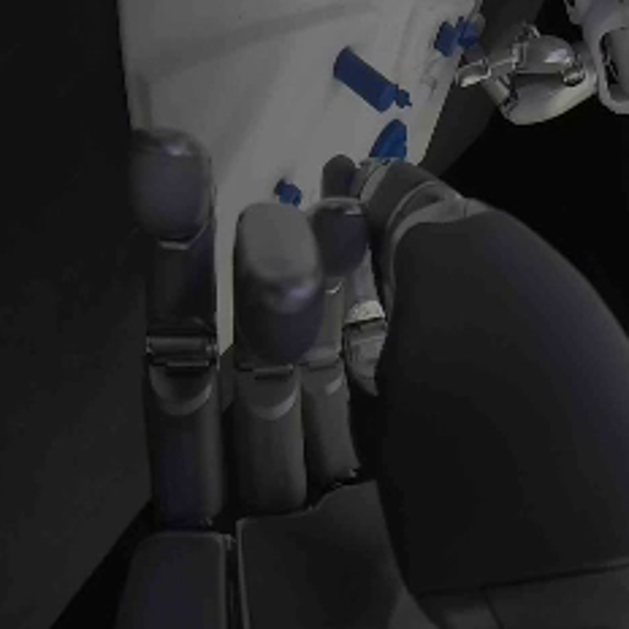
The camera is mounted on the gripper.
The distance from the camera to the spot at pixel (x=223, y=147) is 0.167 m.
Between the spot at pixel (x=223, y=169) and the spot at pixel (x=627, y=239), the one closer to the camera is the spot at pixel (x=223, y=169).
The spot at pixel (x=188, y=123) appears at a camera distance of 0.143 m.
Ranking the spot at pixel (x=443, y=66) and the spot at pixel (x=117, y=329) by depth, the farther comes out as the spot at pixel (x=443, y=66).
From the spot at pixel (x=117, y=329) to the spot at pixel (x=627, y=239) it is 1.028 m.
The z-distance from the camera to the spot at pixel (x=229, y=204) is 0.195 m.
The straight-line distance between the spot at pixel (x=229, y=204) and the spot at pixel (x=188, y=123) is 0.055 m.
